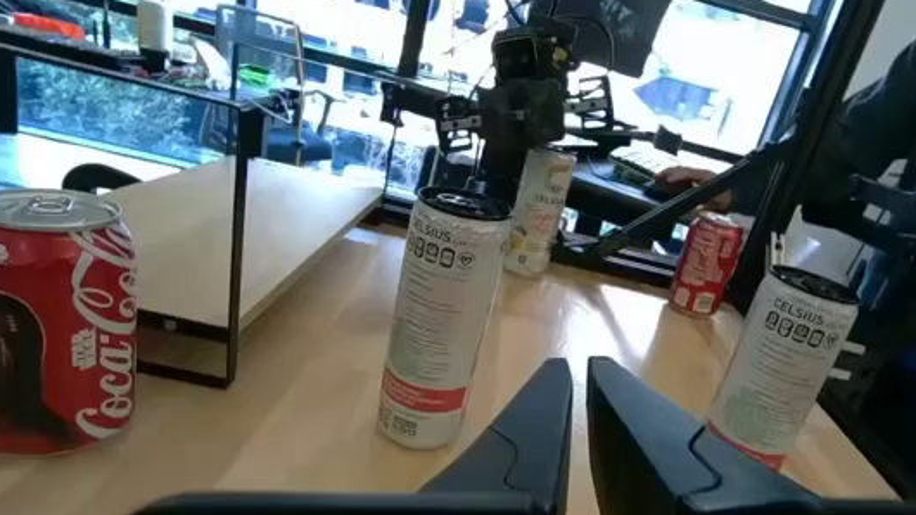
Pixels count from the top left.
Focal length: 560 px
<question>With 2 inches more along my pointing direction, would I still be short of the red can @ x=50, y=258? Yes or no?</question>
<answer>yes</answer>
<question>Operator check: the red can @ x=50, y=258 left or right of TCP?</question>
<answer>left</answer>
